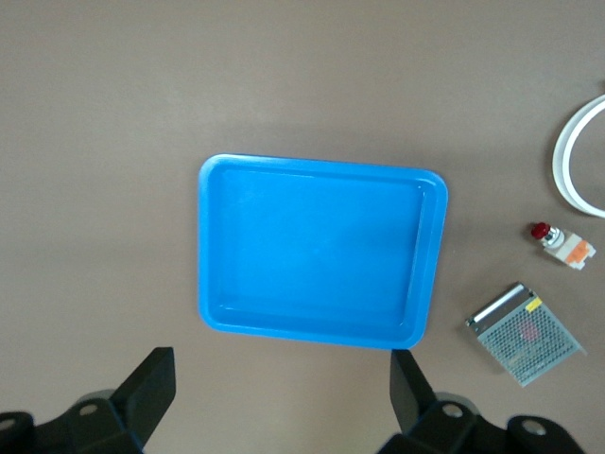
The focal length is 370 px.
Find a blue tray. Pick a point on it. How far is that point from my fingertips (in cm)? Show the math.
Where the fingertips would meet: pixel (282, 369), depth ≈ 16.4 cm
Blue tray: pixel (213, 236), depth ≈ 52.9 cm
Ahead = object depth - fingertip depth = 52.9 - 16.4 = 36.5 cm
Right of the fingertips ≈ -12.3 cm
Down from the fingertips ≈ -5.4 cm
Straight-line distance = sqrt(ahead^2 + right^2 + down^2) = sqrt(36.5^2 + (-12.3)^2 + (-5.4)^2) = 38.9 cm
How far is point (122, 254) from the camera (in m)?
0.565
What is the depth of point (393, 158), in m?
0.503
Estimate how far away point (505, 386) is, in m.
0.578
